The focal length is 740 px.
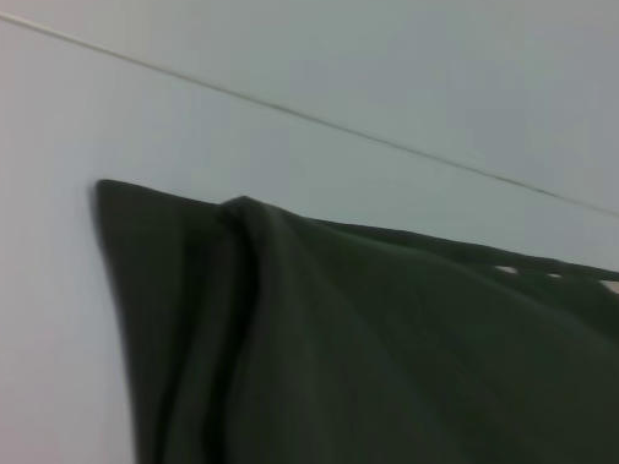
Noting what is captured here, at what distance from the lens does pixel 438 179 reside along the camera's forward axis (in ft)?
1.23

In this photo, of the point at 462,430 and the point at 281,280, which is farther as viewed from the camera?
the point at 462,430

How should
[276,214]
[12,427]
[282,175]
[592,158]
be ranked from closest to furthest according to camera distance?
[12,427] → [276,214] → [282,175] → [592,158]

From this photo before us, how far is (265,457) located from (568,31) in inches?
19.35

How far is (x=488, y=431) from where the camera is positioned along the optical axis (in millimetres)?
279

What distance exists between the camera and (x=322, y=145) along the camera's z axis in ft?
1.10

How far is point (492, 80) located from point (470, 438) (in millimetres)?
267

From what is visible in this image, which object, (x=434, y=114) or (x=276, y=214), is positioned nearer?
(x=276, y=214)

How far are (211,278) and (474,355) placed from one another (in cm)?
11.6

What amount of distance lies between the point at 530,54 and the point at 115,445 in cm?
42.1

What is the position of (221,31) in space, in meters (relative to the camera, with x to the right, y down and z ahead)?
(-0.040, -0.092, 0.341)

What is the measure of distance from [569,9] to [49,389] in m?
0.55

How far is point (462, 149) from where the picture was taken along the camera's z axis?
40.3 cm

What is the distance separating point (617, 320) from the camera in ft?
1.25

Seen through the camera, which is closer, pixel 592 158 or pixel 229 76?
pixel 229 76

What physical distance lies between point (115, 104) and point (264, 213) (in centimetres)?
8.6

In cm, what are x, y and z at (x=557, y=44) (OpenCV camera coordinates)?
(18.3, -13.9, 56.5)

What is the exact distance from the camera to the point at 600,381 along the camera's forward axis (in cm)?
33.2

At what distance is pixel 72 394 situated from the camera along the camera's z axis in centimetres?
20.7

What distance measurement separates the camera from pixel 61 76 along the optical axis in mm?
271

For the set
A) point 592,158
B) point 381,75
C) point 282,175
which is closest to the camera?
point 282,175

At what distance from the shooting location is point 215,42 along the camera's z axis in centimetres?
33.4

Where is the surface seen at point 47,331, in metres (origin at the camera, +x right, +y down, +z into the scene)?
(-0.075, 0.029, 0.213)
